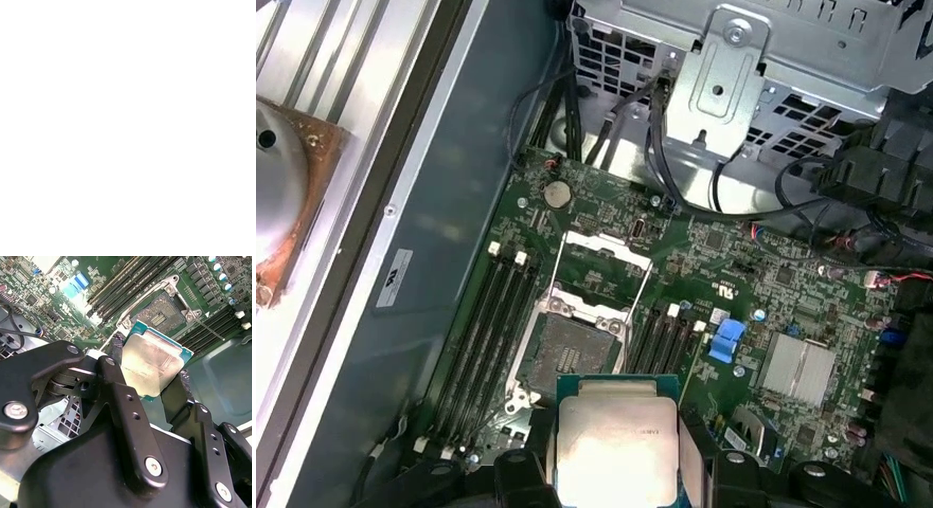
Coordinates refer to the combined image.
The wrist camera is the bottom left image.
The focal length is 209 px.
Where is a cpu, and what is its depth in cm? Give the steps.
Position in the image: (153, 358)
Edge pixels: (123, 347), (173, 378)
Span in the image = √((173 − 123)² + (378 − 347)²) = 59 px
Real span ≈ 4.2 cm
Depth = focal length × real span ÷ span in the image = 209 × 4.2 ÷ 59 = 14.9 cm
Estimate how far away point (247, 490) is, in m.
0.090
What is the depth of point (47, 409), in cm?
28.0
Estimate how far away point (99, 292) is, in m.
0.267
